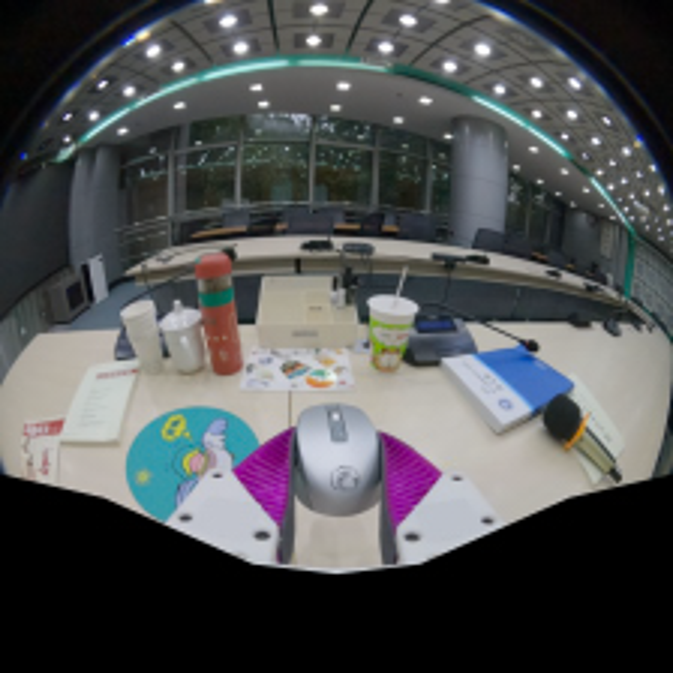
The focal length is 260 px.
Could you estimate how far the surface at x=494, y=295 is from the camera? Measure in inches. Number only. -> 107.4
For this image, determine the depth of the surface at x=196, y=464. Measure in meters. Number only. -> 0.289
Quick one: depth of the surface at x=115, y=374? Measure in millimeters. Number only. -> 416
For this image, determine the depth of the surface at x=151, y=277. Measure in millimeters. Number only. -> 1422
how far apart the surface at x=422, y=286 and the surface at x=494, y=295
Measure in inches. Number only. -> 36.4
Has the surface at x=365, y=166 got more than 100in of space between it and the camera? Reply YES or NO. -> YES
